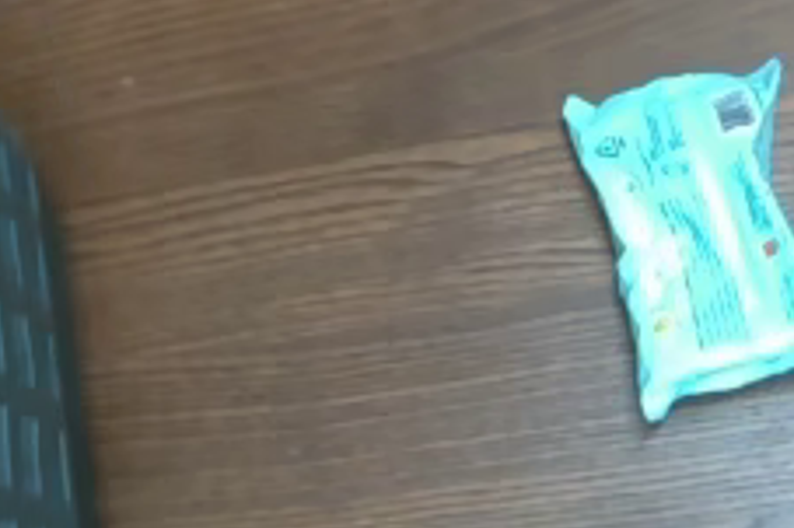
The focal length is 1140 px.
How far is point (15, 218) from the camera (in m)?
0.40
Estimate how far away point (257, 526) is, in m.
0.42
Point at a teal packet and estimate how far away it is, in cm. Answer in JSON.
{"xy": [736, 312], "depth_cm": 39.2}
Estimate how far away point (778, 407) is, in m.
0.41
